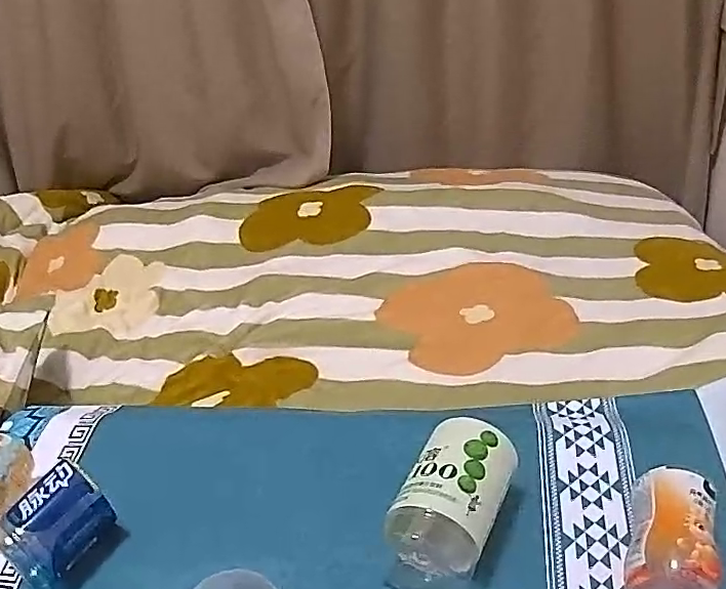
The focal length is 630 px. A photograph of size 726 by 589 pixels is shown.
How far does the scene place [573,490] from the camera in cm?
41.4

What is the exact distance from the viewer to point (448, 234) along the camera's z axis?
3.718 ft

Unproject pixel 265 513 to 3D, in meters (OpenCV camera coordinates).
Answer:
(-0.073, 0.154, 0.432)

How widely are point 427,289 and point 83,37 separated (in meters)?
1.134

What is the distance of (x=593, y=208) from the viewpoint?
1.206 metres

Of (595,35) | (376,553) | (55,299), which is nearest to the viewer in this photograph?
(376,553)

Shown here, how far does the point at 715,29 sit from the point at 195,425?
135.2 cm

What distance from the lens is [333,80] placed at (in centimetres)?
144.6

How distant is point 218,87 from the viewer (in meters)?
1.437

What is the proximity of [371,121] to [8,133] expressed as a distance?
0.967 m

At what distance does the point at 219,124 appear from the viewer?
58.71 inches

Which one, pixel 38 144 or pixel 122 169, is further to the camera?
pixel 122 169

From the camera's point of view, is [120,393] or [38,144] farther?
[38,144]

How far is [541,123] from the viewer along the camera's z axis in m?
1.478

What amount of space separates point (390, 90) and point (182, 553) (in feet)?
4.171

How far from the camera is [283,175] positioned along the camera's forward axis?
1.447 meters

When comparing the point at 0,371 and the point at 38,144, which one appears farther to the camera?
the point at 38,144

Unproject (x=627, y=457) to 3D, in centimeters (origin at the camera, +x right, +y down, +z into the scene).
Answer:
(19.9, 11.8, 43.4)

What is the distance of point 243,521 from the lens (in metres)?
0.428

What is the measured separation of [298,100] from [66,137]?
2.246 ft

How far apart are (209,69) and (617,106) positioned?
966 millimetres

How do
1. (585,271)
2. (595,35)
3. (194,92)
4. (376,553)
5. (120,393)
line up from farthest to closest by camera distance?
1. (194,92)
2. (595,35)
3. (585,271)
4. (120,393)
5. (376,553)

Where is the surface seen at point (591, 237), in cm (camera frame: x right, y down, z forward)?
(40.8, -11.9, 110.8)
